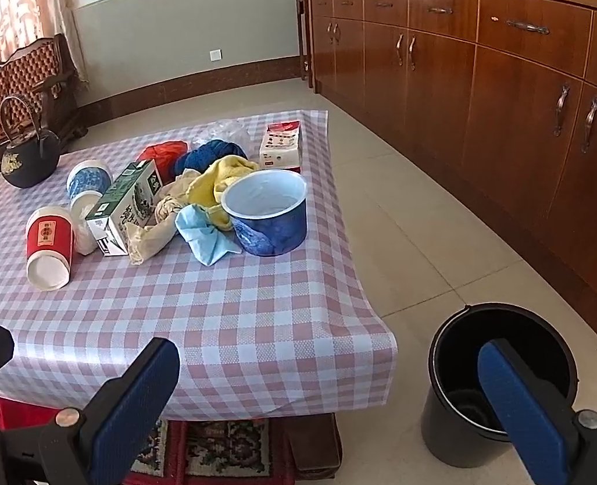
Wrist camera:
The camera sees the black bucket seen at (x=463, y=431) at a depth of 39.8 cm.
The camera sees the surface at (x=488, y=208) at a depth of 102.8 cm.
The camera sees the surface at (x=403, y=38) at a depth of 117.6 cm.
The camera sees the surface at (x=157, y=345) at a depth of 10.2 cm.
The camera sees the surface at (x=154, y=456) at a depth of 50.1 cm.
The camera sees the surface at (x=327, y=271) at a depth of 32.4 cm.
